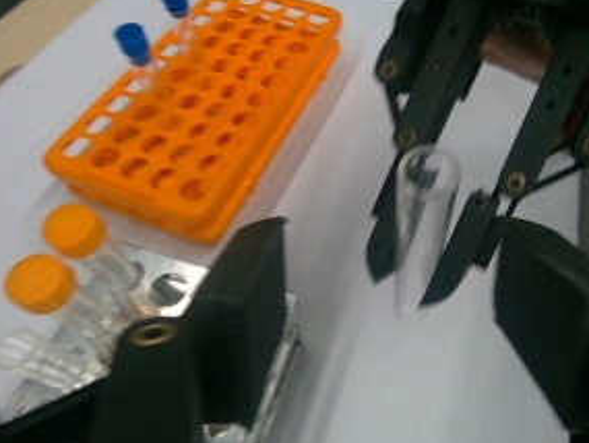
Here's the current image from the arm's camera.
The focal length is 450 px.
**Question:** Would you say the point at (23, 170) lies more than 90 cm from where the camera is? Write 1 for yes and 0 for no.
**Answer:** 0

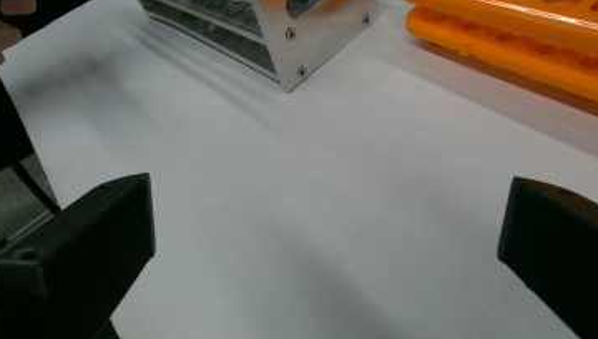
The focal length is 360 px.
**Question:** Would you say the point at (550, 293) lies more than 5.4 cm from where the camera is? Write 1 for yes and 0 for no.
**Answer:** 1

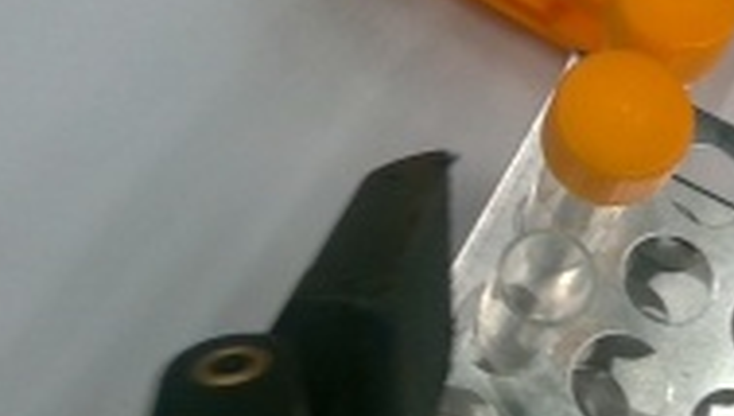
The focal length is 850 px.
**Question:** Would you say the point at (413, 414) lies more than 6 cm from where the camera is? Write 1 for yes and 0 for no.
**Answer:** 1

